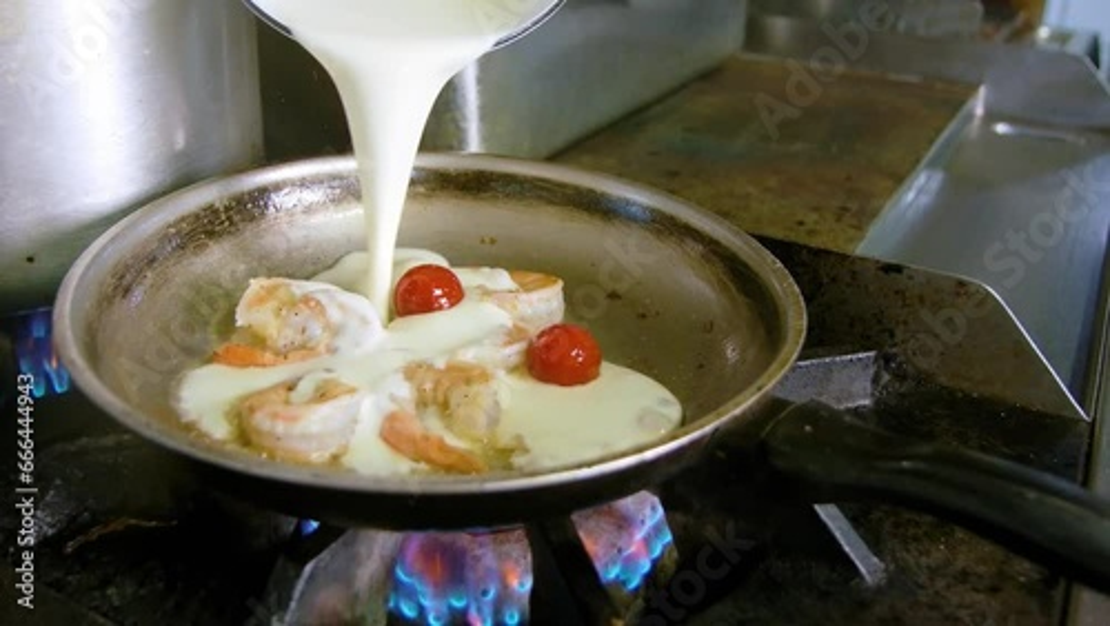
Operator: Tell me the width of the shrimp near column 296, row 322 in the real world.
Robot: In reality, the shrimp near column 296, row 322 is 29 mm wide.
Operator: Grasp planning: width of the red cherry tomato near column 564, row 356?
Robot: The red cherry tomato near column 564, row 356 is approximately 25 mm in width.
